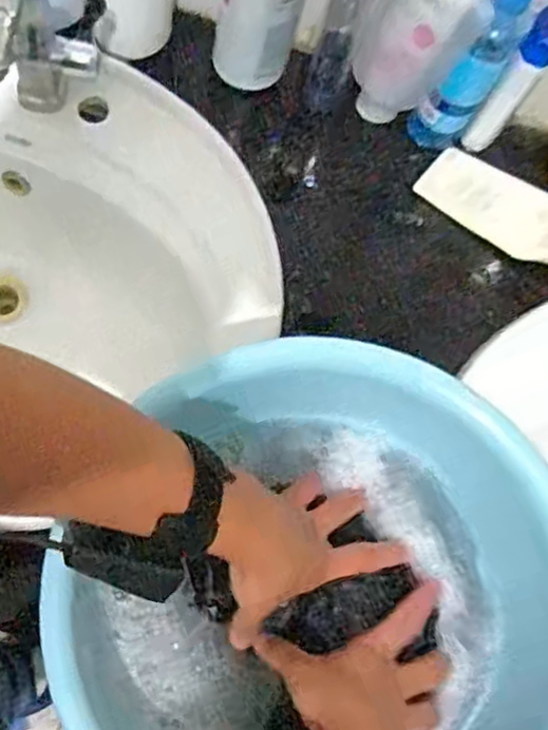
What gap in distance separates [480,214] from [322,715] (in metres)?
0.45

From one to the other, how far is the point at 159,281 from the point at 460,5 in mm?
310

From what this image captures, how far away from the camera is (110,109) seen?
633mm

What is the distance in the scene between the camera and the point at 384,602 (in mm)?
494

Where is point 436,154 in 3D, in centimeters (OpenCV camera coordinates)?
(13.6, -18.3, 69.1)

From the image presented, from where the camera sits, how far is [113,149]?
2.083 ft

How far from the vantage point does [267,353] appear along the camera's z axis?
0.47 m

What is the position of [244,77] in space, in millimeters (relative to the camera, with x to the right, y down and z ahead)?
(-34, -258, 674)

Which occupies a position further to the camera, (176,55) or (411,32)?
(176,55)

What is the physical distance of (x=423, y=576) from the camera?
0.51m

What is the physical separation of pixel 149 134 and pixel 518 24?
0.29 m

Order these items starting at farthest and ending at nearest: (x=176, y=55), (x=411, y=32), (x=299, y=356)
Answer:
(x=176, y=55), (x=411, y=32), (x=299, y=356)

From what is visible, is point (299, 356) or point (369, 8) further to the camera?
point (369, 8)

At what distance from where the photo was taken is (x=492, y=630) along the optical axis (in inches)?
20.49

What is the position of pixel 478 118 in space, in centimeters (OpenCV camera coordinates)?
(16.4, -20.4, 66.7)

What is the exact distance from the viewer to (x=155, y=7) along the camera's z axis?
2.212 feet

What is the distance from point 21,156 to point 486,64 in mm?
389

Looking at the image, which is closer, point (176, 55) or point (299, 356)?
point (299, 356)

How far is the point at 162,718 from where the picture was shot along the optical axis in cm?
45.9

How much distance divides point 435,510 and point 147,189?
37.0 centimetres

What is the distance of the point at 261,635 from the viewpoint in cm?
47.9

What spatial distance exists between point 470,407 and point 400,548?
0.11m

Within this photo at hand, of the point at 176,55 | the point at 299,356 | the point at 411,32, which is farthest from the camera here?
the point at 176,55
